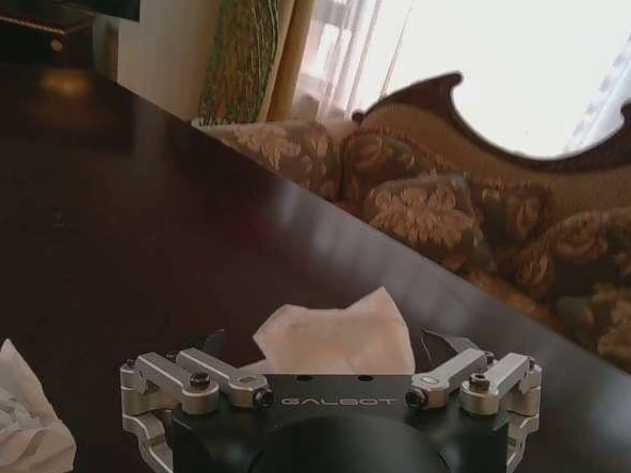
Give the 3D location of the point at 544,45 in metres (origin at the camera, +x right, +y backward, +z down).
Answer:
(0.986, -1.824, -0.826)

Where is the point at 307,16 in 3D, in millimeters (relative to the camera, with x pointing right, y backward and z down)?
(-46, -2403, -1265)

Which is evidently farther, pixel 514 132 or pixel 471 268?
pixel 514 132

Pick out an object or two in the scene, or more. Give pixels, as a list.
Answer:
- crumpled white tissue [336, 333]

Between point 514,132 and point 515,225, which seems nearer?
point 515,225

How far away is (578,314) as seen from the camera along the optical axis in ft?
3.360

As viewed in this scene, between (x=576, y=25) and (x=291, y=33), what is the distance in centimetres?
143.8

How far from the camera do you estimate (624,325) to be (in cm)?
95.5

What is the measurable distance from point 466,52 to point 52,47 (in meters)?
1.920

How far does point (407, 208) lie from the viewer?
4.083 ft

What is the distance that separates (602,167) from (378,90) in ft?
4.213

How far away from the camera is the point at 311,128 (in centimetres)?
148.0

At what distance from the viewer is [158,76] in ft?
8.224

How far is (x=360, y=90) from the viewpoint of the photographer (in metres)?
2.377

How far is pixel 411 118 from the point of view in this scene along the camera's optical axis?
1582 mm

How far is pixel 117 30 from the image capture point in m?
2.207

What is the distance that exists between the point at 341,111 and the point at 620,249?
1.740 meters
